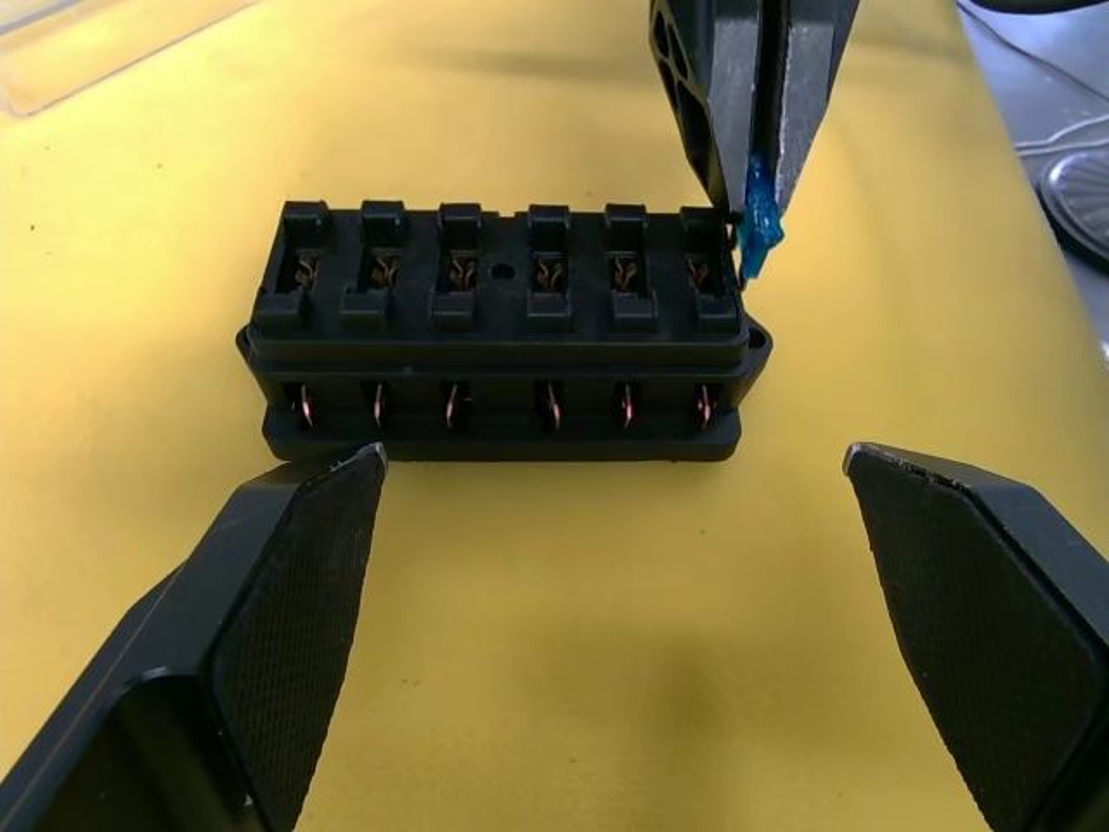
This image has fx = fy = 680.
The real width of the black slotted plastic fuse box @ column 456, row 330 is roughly 49 millimetres.
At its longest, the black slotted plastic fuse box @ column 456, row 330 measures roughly 102 millimetres.
